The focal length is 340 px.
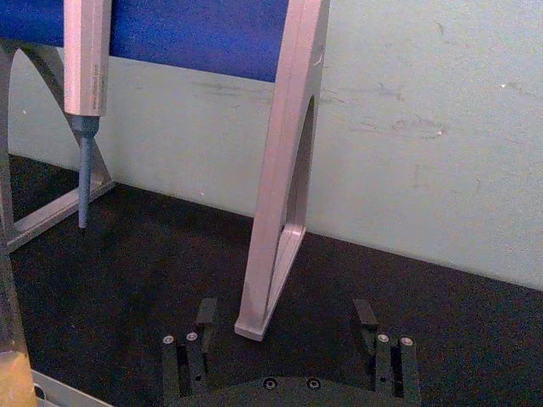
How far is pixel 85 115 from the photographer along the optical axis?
0.25 m

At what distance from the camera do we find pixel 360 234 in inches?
16.29

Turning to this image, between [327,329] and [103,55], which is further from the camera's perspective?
[327,329]

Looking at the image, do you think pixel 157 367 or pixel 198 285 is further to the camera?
pixel 198 285

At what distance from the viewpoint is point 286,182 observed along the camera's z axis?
9.48 inches

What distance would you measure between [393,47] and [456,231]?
21.3 cm

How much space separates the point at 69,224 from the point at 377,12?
15.86 inches

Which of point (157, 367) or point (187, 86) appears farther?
point (187, 86)

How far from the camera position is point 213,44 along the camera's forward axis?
23.3 cm

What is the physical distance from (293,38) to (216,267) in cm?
24.1

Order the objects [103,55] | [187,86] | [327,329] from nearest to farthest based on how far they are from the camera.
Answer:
[103,55]
[327,329]
[187,86]

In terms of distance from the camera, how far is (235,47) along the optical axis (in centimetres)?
22.9

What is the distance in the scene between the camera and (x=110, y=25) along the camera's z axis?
250mm

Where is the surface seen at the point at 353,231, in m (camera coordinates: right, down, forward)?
(0.104, 0.035, 0.414)

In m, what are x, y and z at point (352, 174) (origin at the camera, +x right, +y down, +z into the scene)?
(0.094, -0.034, 0.379)

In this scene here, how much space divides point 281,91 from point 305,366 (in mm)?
217

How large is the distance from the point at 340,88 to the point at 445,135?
0.376ft

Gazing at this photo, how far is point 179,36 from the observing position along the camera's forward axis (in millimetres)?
239

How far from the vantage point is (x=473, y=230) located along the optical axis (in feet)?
1.21

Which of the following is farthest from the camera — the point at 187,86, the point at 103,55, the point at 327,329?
the point at 187,86

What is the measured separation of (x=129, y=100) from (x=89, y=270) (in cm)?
21.5

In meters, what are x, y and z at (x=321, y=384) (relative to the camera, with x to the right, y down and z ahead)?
(0.016, 0.056, 0.102)

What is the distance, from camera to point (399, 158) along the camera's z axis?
1.165 ft
